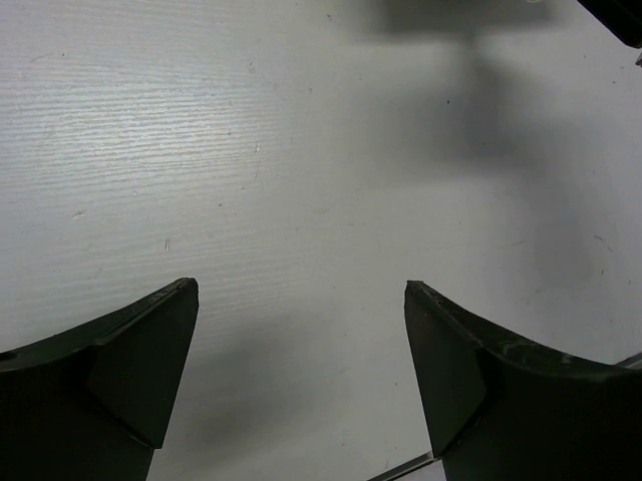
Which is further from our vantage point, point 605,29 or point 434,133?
point 605,29

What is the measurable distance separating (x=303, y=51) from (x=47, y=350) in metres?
0.24

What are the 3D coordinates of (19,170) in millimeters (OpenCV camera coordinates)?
(-152, -38, 202)

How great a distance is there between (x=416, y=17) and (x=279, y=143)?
153 millimetres

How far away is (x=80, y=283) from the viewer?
0.21m

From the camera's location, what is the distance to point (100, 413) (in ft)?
0.27

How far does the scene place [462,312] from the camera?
10.7 cm

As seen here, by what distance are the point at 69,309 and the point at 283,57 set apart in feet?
0.66

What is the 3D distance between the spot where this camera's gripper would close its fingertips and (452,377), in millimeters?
68

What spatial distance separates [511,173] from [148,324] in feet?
1.10

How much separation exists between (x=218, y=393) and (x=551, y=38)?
414mm

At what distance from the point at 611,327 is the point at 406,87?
0.34 meters

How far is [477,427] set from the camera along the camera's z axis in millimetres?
82

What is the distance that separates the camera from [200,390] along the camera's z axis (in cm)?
24.4

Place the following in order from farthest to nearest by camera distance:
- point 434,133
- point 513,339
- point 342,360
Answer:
point 434,133, point 342,360, point 513,339

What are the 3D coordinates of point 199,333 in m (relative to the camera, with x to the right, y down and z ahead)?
(-0.071, 0.055, 0.243)

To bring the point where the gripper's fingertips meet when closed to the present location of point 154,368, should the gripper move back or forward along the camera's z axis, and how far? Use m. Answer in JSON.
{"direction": "back", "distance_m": 0.039}

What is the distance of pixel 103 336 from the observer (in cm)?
8.9

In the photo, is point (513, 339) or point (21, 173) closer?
point (513, 339)

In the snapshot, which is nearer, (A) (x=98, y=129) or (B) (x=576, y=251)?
(A) (x=98, y=129)

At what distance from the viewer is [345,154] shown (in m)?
0.28

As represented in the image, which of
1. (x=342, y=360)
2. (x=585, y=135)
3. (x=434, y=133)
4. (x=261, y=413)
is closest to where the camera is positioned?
(x=261, y=413)

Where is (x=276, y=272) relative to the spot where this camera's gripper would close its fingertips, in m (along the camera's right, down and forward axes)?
(-0.019, 0.002, 0.112)

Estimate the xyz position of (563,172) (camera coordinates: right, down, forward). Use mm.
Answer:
(239, -69, 373)

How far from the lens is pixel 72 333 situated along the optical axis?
0.09 metres

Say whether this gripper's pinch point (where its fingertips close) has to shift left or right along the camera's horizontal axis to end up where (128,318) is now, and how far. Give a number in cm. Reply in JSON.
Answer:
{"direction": "left", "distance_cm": 4.3}

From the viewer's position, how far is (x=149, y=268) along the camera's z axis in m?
0.23
